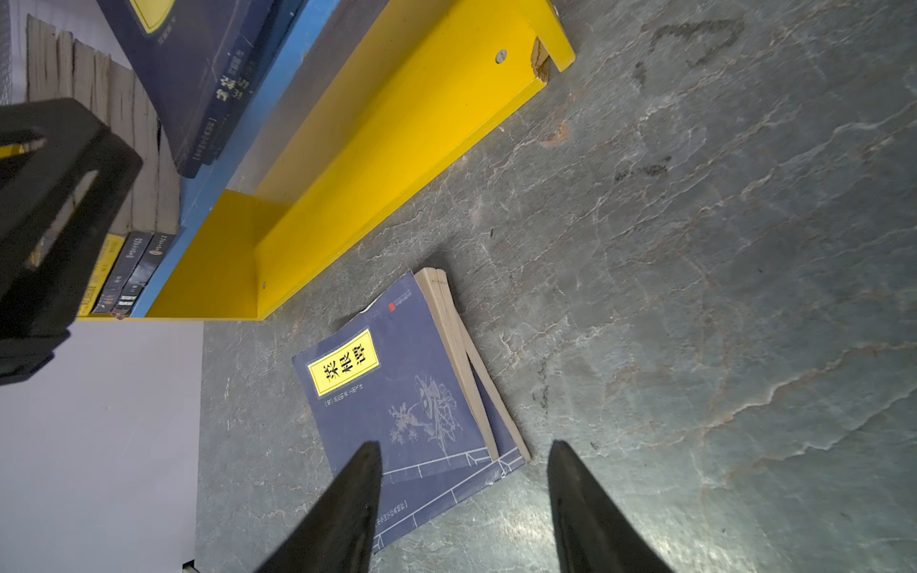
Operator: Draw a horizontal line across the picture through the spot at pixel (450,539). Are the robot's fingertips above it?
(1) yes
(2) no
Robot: 1
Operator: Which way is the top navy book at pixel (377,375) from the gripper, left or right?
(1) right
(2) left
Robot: 2
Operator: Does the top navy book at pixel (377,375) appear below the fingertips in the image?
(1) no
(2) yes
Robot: 1
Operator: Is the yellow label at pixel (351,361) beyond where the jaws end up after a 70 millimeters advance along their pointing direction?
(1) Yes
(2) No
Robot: 1
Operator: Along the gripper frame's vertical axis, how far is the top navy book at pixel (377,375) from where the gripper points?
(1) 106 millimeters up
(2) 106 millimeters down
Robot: 2
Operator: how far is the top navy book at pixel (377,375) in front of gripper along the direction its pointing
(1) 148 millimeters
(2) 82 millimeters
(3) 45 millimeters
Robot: 1
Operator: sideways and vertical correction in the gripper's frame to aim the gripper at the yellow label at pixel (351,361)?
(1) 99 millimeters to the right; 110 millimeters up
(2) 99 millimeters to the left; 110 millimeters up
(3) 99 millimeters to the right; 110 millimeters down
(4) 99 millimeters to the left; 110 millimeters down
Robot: 4
